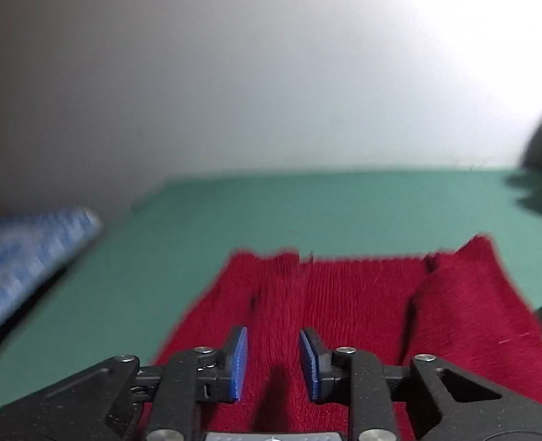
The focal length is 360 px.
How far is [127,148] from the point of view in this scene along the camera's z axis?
1.800 feet

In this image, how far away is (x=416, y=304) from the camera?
21.2 cm

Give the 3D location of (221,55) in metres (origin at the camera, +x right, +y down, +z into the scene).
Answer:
(-0.062, -0.207, 0.417)

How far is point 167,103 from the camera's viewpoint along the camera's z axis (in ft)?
1.576

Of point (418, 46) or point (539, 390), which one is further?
point (418, 46)

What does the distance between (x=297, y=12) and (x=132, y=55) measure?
0.244m

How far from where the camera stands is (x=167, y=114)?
1.609 ft

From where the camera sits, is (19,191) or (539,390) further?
(19,191)

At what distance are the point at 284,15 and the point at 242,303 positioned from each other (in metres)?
0.317

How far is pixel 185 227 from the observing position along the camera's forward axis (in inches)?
15.16

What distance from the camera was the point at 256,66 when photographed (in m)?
0.412

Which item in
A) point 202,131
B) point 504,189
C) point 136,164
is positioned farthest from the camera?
point 136,164

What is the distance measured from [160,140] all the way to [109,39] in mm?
180

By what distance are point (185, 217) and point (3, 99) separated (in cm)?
57.8

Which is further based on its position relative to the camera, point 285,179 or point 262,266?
point 285,179

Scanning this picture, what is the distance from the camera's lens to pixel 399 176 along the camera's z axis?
1.269 ft

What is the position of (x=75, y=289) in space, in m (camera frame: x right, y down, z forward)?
(-0.203, 0.068, 0.329)

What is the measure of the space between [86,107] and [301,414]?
1.875 feet

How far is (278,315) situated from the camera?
0.223 m

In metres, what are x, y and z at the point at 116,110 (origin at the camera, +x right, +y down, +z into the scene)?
(-0.243, -0.177, 0.515)

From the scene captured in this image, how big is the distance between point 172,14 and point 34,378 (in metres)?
0.435

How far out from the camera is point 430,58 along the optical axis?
337 millimetres

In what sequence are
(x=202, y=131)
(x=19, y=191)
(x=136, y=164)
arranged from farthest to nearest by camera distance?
(x=19, y=191)
(x=136, y=164)
(x=202, y=131)
